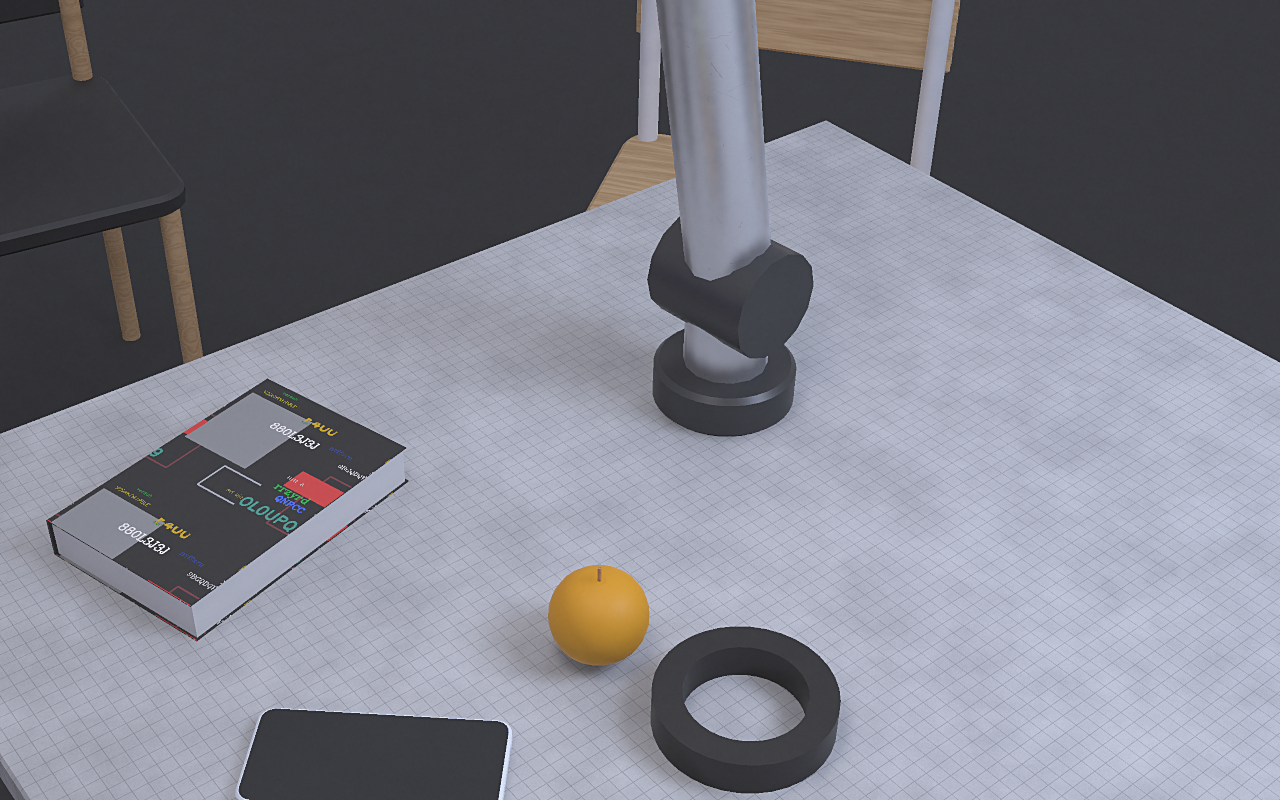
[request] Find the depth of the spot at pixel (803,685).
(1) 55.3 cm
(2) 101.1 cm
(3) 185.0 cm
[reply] (2)
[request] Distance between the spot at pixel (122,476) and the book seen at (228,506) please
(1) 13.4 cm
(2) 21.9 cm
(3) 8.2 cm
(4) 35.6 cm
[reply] (3)
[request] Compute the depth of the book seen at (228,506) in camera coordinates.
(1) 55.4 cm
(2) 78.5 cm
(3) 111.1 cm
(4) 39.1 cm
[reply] (3)
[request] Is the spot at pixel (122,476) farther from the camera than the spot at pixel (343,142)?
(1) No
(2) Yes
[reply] (1)
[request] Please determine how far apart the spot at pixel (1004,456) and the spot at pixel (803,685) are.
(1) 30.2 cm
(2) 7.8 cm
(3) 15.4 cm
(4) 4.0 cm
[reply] (1)
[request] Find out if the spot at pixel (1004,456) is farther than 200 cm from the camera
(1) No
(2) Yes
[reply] (1)
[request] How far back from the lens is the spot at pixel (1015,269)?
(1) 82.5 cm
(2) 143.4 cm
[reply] (2)
